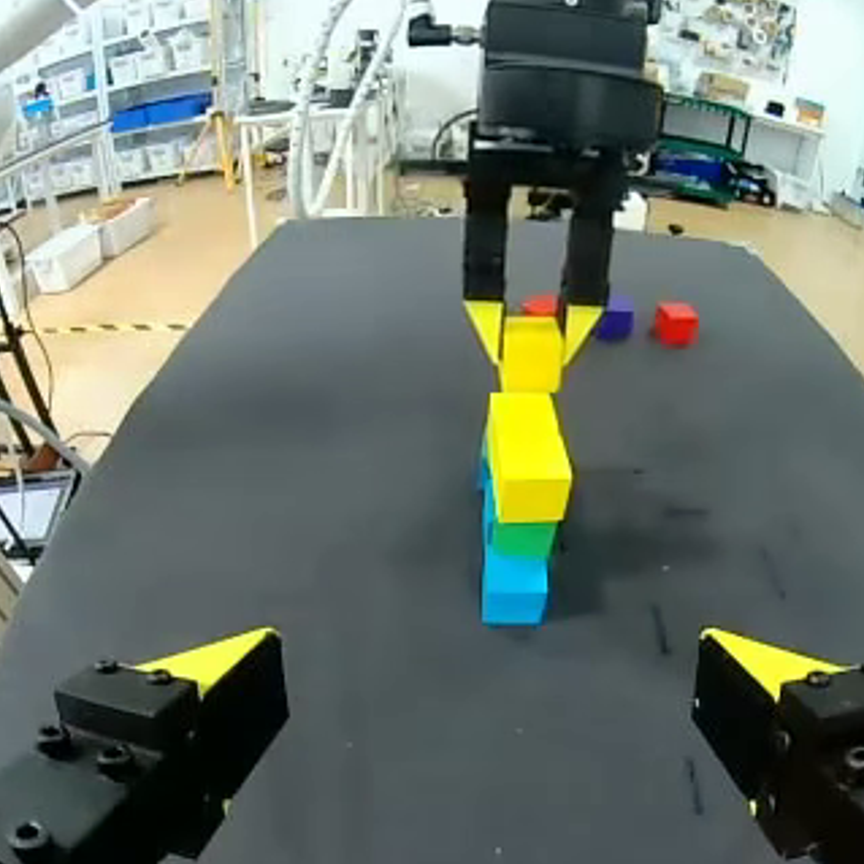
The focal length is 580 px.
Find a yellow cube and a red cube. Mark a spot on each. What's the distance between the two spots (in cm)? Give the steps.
Yellow cube: at (526, 445), depth: about 25.9 cm
Red cube: at (675, 320), depth: about 51.0 cm
Difference in the image plane: about 18.4 cm
Depth difference = 51.0 - 25.9 = 25.1 cm
Straight-line distance = sqrt(difference in the image plane^2 + depth difference^2) = sqrt(18.4^2 + 25.1^2) = 31.1 cm
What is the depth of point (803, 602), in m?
0.304
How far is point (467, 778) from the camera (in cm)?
22.1
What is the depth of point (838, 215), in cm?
426.5
